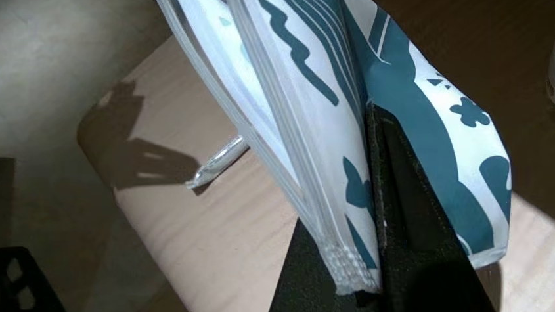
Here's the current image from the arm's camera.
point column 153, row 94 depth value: 40.8cm.
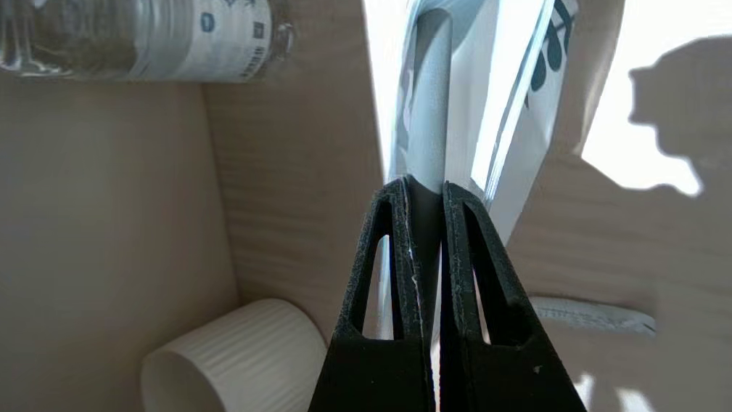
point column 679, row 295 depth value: 21.7cm.
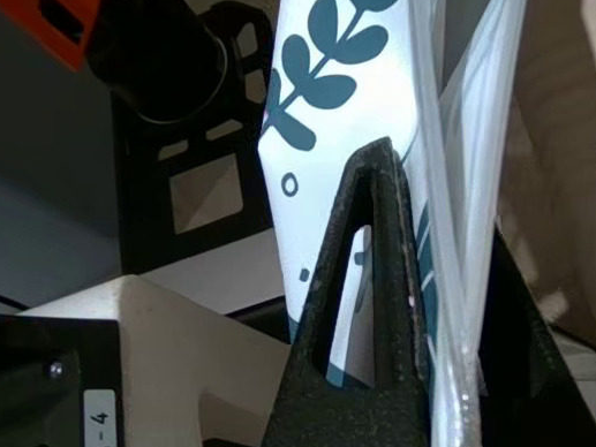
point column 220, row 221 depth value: 55.3cm.
